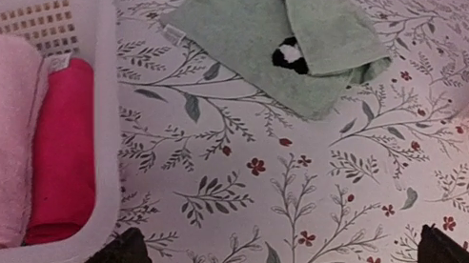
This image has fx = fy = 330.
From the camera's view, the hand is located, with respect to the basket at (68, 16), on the right.
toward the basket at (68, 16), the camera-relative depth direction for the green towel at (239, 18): closer
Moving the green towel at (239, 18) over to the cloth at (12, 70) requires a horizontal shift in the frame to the left.
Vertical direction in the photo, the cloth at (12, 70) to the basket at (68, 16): up.
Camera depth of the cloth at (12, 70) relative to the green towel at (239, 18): closer.
